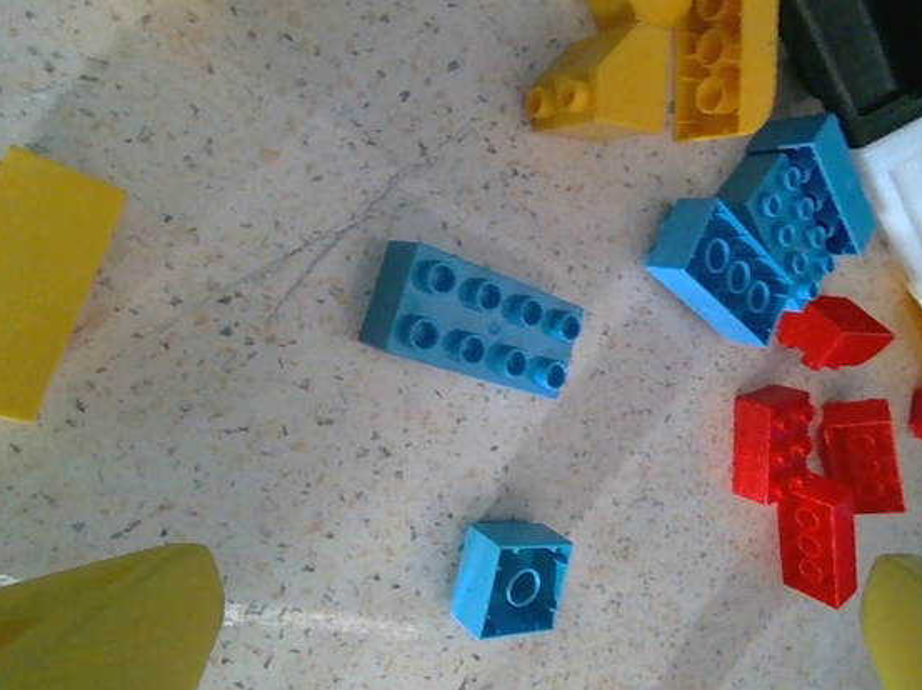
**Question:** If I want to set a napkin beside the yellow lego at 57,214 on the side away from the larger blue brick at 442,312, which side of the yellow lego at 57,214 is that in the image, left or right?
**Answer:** left

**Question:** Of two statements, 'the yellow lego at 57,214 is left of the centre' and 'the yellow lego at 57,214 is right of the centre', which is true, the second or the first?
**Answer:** the first

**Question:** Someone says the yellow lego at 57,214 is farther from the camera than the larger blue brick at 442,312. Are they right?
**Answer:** no

